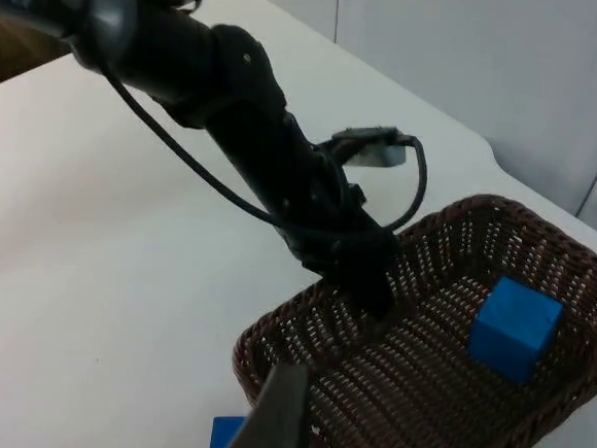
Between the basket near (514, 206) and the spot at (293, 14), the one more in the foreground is the basket near (514, 206).
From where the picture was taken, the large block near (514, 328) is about 0.516 m away.
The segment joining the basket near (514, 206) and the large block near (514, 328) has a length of 0.124 m.
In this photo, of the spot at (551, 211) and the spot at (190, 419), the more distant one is the spot at (551, 211).
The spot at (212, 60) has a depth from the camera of 0.386 m.
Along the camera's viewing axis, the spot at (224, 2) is 0.950 m out.
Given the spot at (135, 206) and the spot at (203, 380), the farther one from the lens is the spot at (135, 206).
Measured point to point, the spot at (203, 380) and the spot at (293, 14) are 0.586 m apart.
